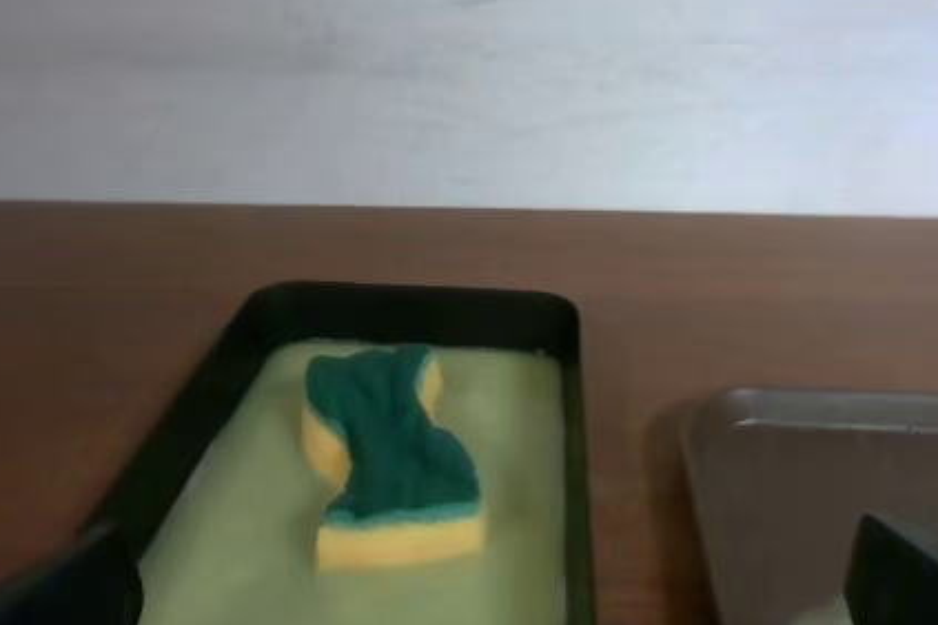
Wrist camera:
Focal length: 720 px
**What lateral offset separates the green-and-yellow sponge at (404, 510) from the gripper's fingertips in m? No need to be exact. Leave out the unit. Count right as positive.**
-0.04

**Question for the scene: gripper goes 0.19 meters ahead in its facing direction — is the green-and-yellow sponge at (404, 510) still beyond it? (yes/no)**
no

